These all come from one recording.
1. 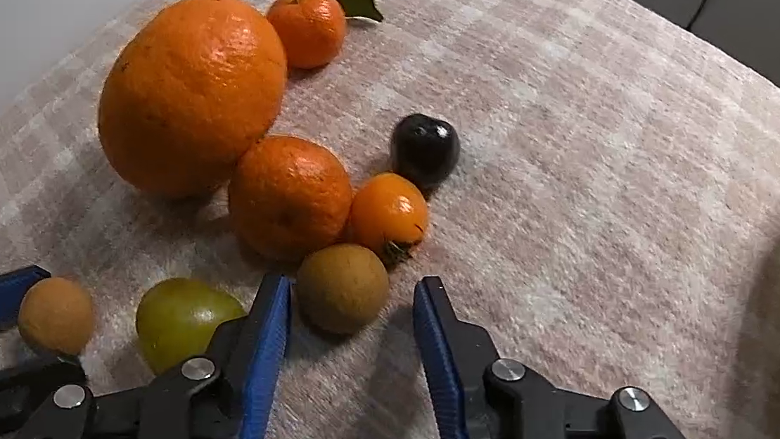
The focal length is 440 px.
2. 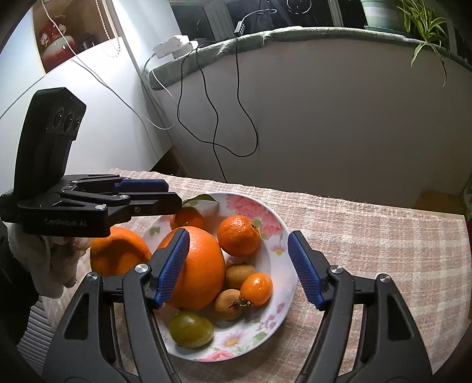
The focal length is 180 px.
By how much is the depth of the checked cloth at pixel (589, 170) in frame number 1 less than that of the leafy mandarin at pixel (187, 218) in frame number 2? 3.1 cm.
